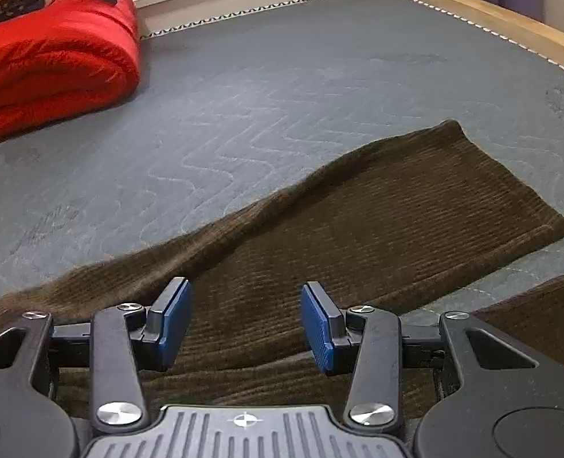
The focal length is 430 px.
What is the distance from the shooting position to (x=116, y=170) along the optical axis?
635 mm

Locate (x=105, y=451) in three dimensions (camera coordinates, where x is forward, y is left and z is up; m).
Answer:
(0.050, 0.024, -0.032)

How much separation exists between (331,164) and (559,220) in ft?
0.91

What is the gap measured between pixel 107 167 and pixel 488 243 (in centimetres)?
56.2

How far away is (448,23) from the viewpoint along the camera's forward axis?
3.056 feet

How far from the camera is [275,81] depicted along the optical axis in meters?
0.79

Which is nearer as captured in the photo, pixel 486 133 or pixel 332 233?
pixel 332 233

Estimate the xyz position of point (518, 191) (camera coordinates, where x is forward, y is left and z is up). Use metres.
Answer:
(0.427, -0.267, 0.036)

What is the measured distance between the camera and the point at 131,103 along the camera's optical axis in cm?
85.3

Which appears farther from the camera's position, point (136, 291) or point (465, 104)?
point (465, 104)

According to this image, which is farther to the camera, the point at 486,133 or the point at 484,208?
the point at 486,133

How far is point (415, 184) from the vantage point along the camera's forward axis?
47.7cm

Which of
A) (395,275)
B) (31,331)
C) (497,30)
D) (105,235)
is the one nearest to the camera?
(31,331)

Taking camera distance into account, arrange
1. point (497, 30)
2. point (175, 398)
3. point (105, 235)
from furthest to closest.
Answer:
point (497, 30)
point (105, 235)
point (175, 398)

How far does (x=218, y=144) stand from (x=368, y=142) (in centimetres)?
22.6

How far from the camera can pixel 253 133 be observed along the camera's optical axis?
2.117 feet

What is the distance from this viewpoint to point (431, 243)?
1.321 feet

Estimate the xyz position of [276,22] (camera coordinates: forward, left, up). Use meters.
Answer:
(1.156, 0.009, 0.606)

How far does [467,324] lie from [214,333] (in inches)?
11.83

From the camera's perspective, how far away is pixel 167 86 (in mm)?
885

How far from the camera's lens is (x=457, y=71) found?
2.307 feet

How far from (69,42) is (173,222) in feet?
1.78

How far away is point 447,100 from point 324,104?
0.20 m
